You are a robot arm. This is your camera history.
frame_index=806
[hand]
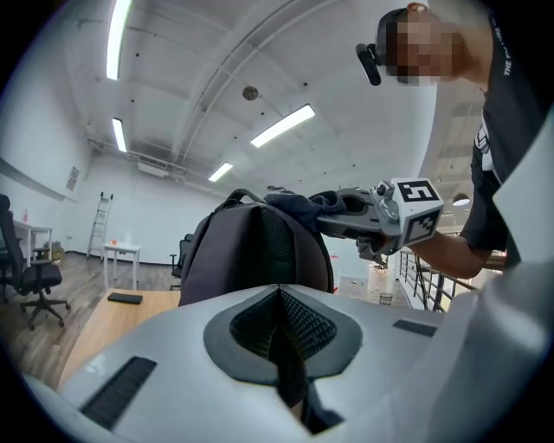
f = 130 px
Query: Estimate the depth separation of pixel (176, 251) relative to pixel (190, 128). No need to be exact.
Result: 4 feet
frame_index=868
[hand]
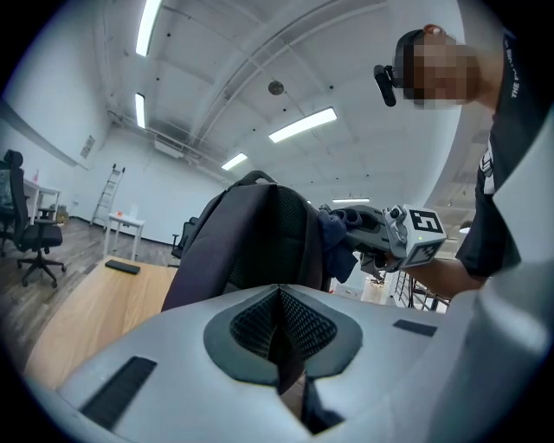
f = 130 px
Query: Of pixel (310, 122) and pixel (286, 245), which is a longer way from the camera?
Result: pixel (310, 122)
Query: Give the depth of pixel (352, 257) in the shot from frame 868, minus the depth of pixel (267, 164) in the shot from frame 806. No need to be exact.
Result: -13 feet
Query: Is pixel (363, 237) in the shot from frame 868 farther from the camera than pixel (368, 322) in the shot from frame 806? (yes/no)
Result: yes
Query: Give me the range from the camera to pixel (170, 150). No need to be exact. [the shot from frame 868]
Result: 10 feet
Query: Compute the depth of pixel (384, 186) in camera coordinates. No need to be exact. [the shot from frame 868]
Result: 13 feet
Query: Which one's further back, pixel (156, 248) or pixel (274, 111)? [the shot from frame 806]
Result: pixel (156, 248)
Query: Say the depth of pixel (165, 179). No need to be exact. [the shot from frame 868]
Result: 11 feet
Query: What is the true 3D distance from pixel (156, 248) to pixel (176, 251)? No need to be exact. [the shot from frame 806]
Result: 2 feet
